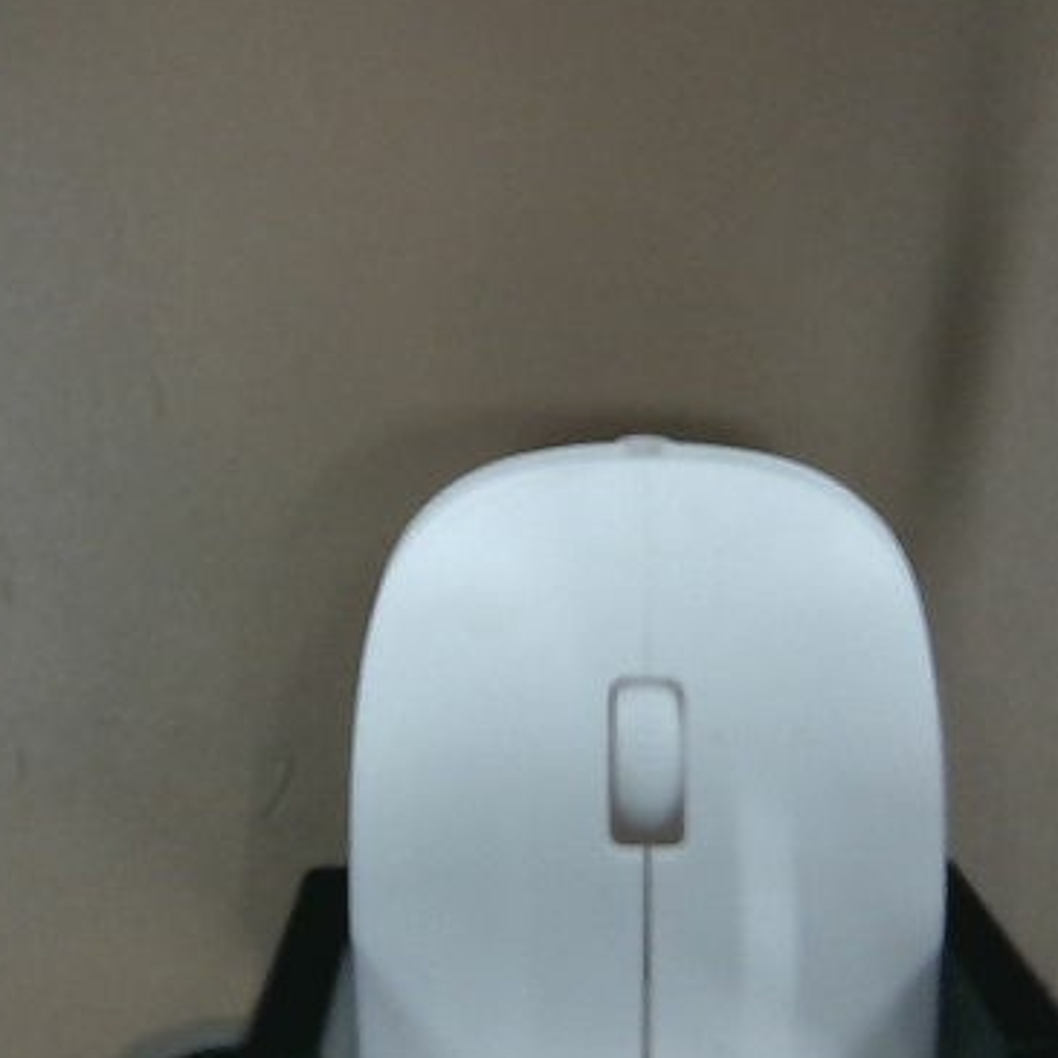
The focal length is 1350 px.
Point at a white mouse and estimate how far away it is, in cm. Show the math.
Pixel: (639, 766)
Endpoints: (355, 789), (940, 789)
Span in the image = 940 - 355 = 585 px
True span ~ 5.6 cm
Depth = focal length * true span / span in the image = 1350 * 5.6 / 585 = 12.9 cm
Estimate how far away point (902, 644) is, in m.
0.128
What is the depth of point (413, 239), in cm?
13.8
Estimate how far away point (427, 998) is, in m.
0.130
